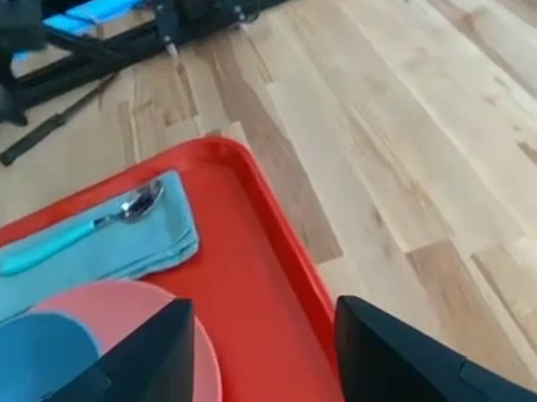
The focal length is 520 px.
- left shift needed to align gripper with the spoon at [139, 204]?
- Yes
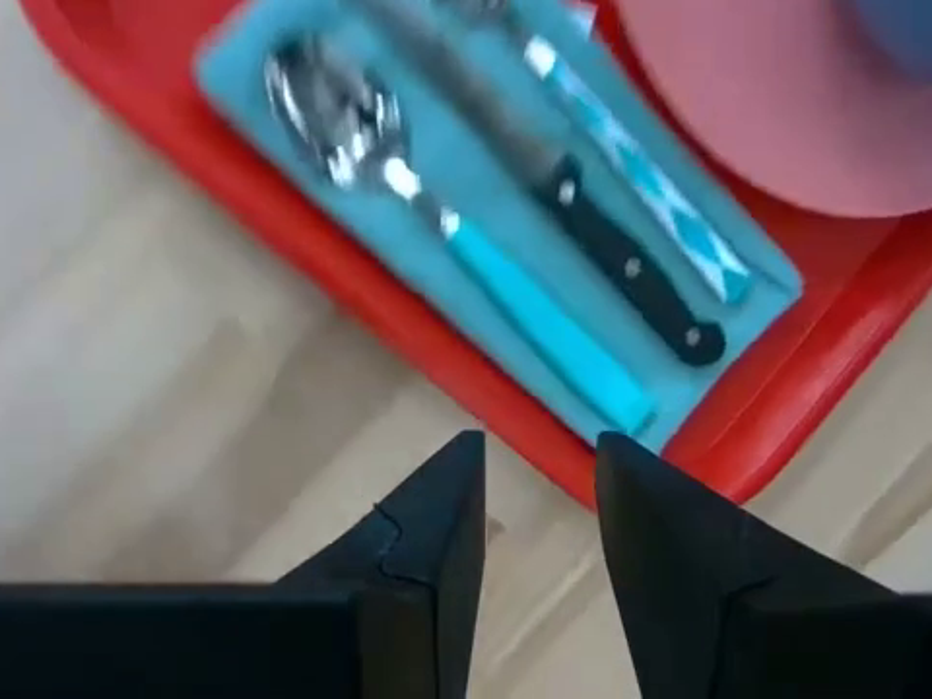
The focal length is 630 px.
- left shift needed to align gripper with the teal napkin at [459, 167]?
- Yes
